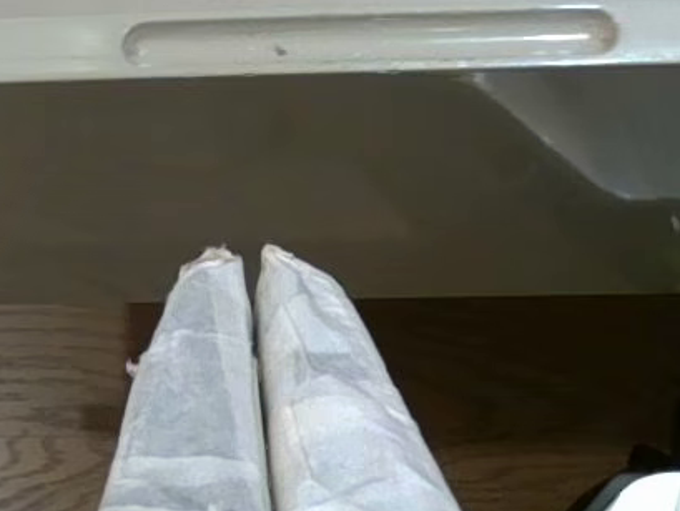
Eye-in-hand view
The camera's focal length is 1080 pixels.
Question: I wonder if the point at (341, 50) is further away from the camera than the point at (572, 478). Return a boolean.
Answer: false

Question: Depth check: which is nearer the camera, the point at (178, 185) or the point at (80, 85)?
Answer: point at (80, 85)

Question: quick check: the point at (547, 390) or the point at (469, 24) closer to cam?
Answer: point at (469, 24)

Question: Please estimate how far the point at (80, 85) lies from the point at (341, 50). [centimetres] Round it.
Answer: 7

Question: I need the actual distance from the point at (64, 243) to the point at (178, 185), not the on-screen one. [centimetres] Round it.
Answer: 7

